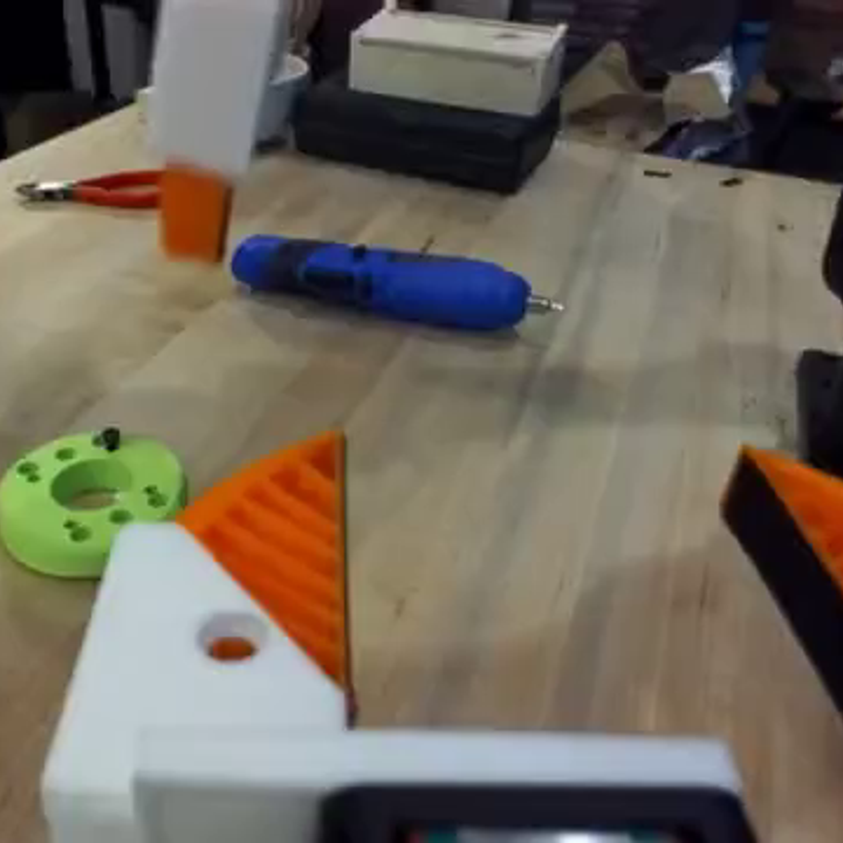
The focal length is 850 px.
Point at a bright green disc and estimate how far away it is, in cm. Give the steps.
Position in the image: (80, 490)
Edge pixels: (11, 554), (155, 441)
Apparent size = sqrt((155 - 11)^2 + (554 - 441)^2) = 183 px
True size: about 8.8 cm
Distance = focal length * true size / apparent size = 850 * 8.8 / 183 = 40.9 cm
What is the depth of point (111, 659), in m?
0.125
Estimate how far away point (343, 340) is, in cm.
56.2
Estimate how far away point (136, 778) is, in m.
0.104
